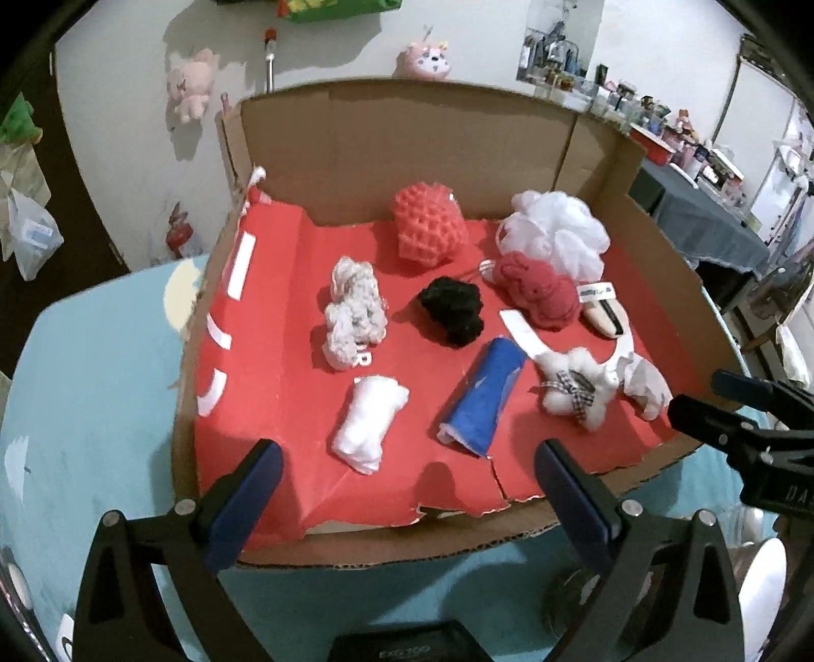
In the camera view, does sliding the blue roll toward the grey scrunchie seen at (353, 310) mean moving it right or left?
left
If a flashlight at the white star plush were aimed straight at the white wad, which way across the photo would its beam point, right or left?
left
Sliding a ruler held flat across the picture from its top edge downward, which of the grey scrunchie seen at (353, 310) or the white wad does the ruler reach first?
the grey scrunchie
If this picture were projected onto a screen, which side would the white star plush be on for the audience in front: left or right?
right
